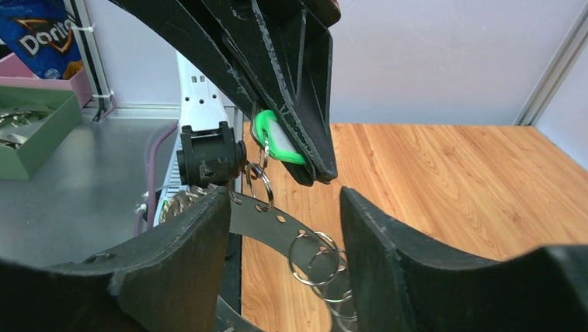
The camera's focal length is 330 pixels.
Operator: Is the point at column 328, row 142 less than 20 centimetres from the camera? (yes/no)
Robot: Yes
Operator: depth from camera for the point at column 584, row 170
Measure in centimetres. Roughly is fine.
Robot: 70 centimetres
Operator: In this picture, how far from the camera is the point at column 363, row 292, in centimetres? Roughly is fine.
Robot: 11 centimetres
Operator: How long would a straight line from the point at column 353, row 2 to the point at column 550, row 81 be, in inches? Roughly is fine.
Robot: 21 inches
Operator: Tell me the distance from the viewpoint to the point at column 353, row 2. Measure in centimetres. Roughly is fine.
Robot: 64 centimetres
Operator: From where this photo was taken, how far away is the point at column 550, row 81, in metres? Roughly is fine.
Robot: 0.78 metres
